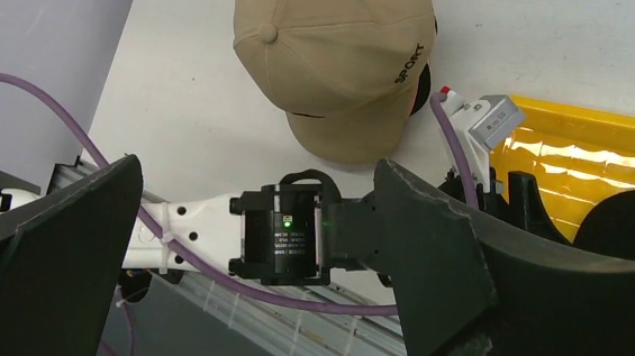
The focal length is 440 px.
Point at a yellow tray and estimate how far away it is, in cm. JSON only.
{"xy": [579, 151], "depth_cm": 42.6}
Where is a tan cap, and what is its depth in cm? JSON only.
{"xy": [334, 19], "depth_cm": 34.9}
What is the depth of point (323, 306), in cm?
32.0
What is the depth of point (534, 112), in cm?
40.8
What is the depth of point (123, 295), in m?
0.736
